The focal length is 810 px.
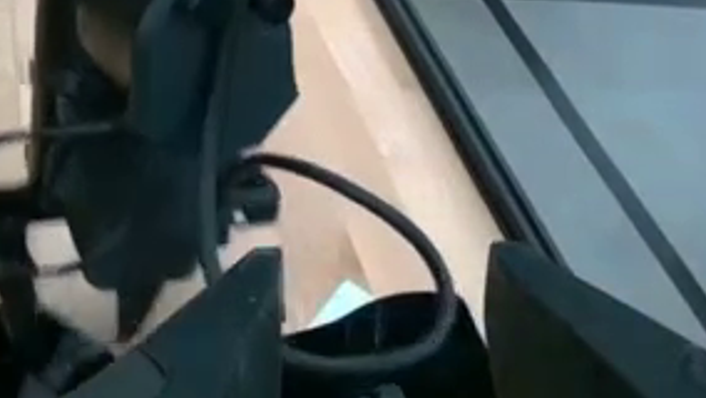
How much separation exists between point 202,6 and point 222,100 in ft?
0.12

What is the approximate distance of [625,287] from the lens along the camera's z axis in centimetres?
181.6

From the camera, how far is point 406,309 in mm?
272

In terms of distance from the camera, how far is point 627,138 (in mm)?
2196

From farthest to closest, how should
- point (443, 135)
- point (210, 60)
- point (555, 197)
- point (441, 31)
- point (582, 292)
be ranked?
point (441, 31)
point (555, 197)
point (443, 135)
point (210, 60)
point (582, 292)

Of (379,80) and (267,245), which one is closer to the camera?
(267,245)

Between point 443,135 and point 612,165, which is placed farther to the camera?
point 612,165

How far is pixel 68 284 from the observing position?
1.398 feet

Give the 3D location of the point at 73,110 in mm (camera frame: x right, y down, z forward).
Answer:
(-112, -35, 313)

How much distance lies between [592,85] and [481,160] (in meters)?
1.84

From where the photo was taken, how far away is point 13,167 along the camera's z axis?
464 mm

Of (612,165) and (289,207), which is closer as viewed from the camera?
(289,207)

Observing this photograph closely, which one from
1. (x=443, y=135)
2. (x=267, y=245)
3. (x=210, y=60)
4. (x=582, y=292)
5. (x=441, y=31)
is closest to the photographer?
(x=582, y=292)

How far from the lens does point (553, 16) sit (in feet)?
8.20

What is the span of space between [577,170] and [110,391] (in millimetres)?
2054

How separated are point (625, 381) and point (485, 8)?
95.80 inches

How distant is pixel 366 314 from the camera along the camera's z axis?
0.885 feet

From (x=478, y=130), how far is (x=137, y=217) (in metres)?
0.35

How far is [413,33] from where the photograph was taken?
658 mm

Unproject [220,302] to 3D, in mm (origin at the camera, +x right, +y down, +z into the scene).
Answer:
(-14, 11, 85)

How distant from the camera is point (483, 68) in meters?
2.19

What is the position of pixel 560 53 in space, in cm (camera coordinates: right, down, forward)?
(60.7, -43.0, 237.3)

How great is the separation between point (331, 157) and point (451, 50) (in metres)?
1.71
